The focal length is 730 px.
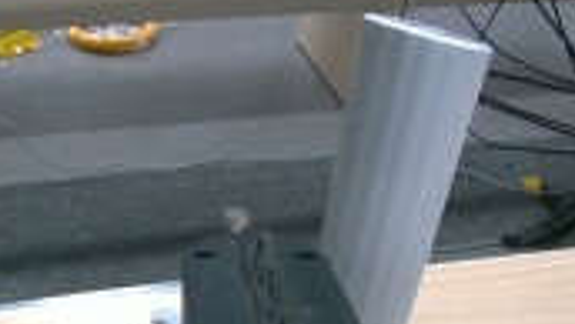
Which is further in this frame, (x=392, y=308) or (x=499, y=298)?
(x=499, y=298)

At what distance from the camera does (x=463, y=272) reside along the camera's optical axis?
476 mm

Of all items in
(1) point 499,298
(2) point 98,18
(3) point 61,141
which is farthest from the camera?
(3) point 61,141

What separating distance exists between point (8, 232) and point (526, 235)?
1.05 meters

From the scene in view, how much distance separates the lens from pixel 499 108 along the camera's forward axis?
2033mm

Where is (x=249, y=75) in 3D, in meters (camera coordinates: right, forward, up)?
(-0.113, 2.069, 0.239)

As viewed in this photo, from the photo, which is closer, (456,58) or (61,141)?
(456,58)

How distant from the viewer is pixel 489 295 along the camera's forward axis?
0.46 m

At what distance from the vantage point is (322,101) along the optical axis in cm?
198.9

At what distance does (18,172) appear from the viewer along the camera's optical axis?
1572 millimetres

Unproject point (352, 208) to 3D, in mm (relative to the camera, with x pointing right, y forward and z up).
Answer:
(10, 119, -8)

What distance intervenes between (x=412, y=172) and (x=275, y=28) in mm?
2269

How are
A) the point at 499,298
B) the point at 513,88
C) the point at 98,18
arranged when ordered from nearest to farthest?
1. the point at 499,298
2. the point at 98,18
3. the point at 513,88

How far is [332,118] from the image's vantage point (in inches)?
75.42

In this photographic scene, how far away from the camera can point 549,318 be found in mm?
450

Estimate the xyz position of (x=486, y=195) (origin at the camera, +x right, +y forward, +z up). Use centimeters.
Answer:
(43.7, 169.3, -7.9)

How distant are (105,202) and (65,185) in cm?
11.1

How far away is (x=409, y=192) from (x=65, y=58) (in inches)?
80.89

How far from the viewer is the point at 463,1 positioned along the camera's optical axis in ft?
5.55

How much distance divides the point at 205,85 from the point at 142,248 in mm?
700

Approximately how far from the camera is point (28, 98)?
1.84 meters

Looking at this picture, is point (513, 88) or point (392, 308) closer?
point (392, 308)

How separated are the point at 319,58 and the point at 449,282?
1643mm
